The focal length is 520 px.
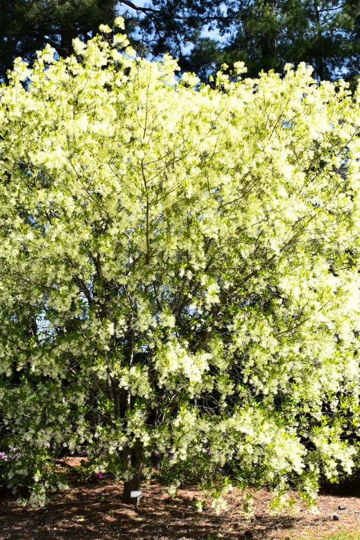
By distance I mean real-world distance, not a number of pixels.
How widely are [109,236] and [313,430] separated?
8.97ft

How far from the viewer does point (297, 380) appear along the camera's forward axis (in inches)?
197

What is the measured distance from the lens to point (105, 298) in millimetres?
5957

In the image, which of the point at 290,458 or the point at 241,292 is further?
the point at 241,292

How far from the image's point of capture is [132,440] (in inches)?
213

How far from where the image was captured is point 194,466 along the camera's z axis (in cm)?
519

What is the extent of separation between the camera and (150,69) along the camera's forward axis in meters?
4.74

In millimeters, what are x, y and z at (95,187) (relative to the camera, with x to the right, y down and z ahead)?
(-830, -808, 5119)

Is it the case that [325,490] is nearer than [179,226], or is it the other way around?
[179,226]

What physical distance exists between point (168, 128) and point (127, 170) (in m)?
0.62

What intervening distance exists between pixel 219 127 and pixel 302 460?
3.41 m

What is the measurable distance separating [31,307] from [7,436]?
4.57 ft

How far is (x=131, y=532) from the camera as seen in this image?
19.3 feet

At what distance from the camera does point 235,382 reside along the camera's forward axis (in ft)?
24.0

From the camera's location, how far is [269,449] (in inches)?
180

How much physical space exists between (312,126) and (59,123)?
2658mm

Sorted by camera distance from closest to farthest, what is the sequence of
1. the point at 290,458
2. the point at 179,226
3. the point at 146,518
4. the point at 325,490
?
the point at 290,458
the point at 179,226
the point at 146,518
the point at 325,490

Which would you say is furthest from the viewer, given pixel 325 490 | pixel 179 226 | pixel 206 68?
pixel 206 68

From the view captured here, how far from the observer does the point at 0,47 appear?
9.46 meters

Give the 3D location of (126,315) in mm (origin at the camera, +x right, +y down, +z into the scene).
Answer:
(-530, 452, 5134)

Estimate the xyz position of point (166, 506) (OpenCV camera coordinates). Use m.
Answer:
(-0.19, 3.22, 7.03)

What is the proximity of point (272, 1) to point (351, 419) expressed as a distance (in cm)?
959

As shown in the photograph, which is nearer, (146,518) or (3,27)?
(146,518)
